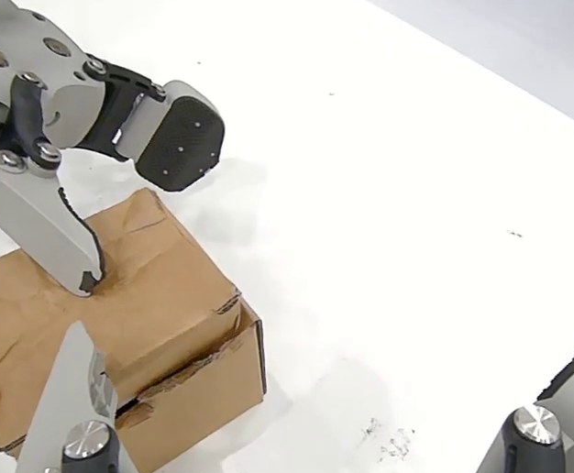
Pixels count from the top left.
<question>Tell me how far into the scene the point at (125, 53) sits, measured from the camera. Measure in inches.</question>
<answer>15.5 inches</answer>
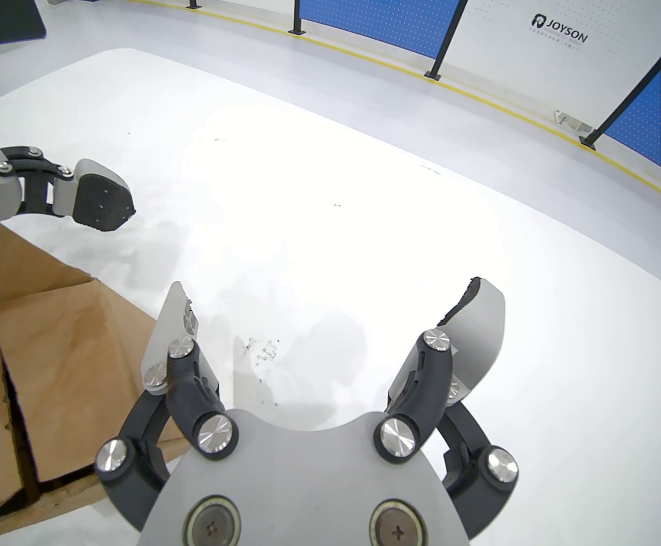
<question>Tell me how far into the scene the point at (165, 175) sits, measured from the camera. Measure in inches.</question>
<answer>10.6 inches</answer>
